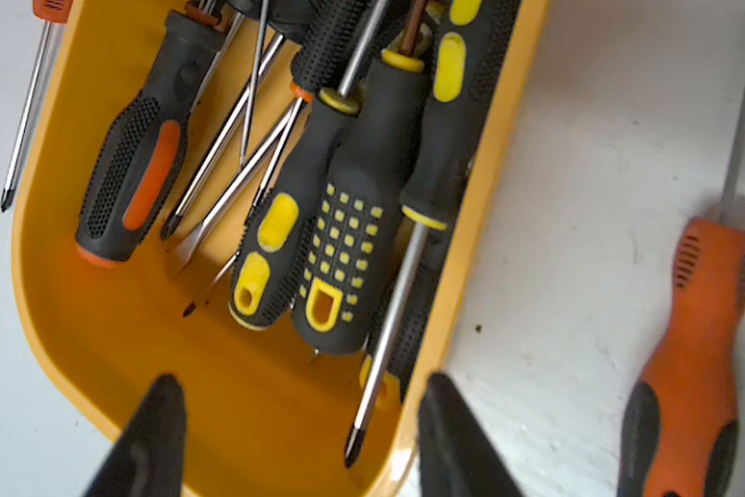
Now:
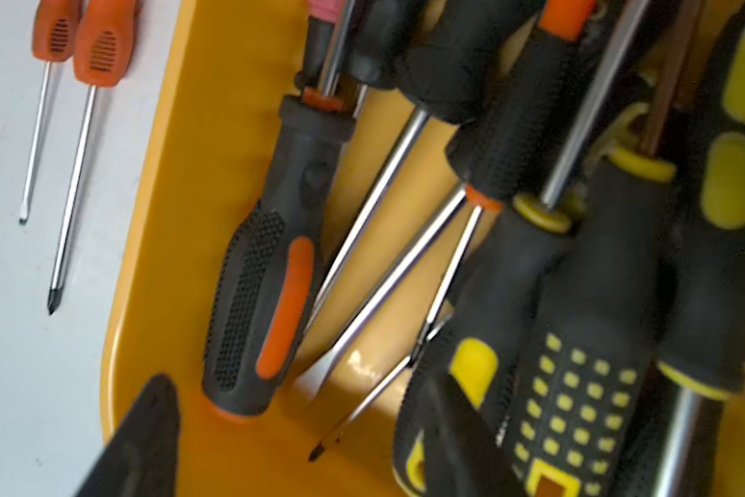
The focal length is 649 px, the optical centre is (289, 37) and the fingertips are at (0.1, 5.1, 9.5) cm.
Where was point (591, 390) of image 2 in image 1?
[351, 223]
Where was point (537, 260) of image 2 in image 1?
[330, 133]
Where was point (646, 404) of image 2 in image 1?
[392, 235]
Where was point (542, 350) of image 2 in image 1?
[323, 196]
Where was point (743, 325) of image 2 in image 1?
[453, 174]
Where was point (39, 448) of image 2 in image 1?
out of view
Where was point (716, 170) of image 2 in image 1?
[441, 61]
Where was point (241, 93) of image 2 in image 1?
[141, 14]
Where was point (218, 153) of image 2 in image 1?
[117, 59]
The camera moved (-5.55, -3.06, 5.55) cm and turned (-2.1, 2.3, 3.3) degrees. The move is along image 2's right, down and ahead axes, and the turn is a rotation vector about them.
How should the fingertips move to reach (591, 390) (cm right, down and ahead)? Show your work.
In image 1: (351, 223)
Lens distortion: small
With the camera's turn undone = (351, 223) rotated by (2.1, -2.3, -3.3) degrees = (334, 194)
Shift in x = 334 - 591 = -257 px
Pixels from centre = 334 - 289 = 45 px
Depth = (focal length * move right - pixels from centre * move ahead) / shift = (649 * (-5.55) - 45 * 5.55) / (-257) = (-3601.95 - 249.75) / (-257) = -3851.7 / (-257) = 15.0 cm
Right of the camera ≈ 7.0 cm
Down from the camera ≈ 7.6 cm
From the fingertips = (right, down, depth) - fingertips = (7.0, 7.6, 15.0) - (0.1, 5.1, 9.5) = (6.9, 2.5, 5.5) cm
Would the fingertips close on that exact spot? no
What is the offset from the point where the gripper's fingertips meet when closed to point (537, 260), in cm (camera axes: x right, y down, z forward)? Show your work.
In image 1: (330, 133)
Lens distortion: small
With the camera's turn undone = (330, 133) rotated by (2.1, -2.3, -3.3) degrees = (309, 107)
Shift in x = 309 - 537 = -228 px
Pixels from centre = 309 - 289 = 20 px
Depth = (focal length * move right - pixels from centre * move ahead) / shift = (649 * (-5.55) - 20 * 5.55) / (-228) = (-3601.95 - 111) / (-228) = -3712.95 / (-228) = 16.3 cm
Right of the camera ≈ 6.2 cm
Down from the camera ≈ 5.2 cm
From the fingertips = (right, down, depth) - fingertips = (6.2, 5.2, 16.3) - (0.1, 5.1, 9.5) = (6.1, 0.1, 6.8) cm
Would the fingertips close on that exact spot? no
